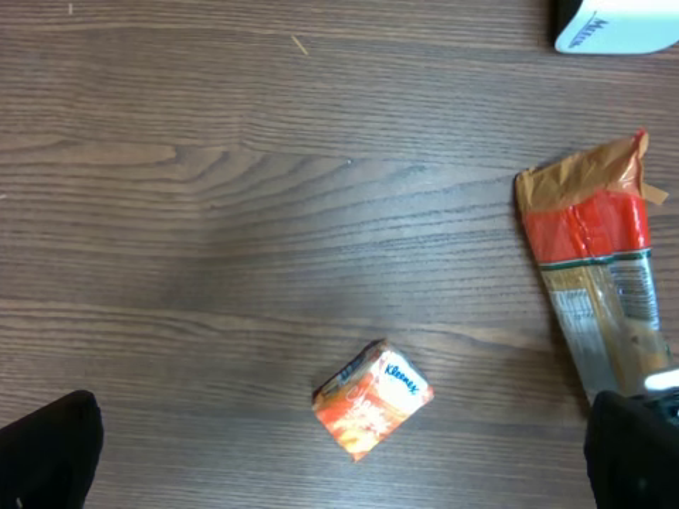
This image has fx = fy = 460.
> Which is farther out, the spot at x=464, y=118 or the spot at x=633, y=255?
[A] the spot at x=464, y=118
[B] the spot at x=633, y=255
A
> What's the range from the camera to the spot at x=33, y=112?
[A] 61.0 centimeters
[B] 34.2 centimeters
B
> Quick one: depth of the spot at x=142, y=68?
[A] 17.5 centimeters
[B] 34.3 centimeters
B
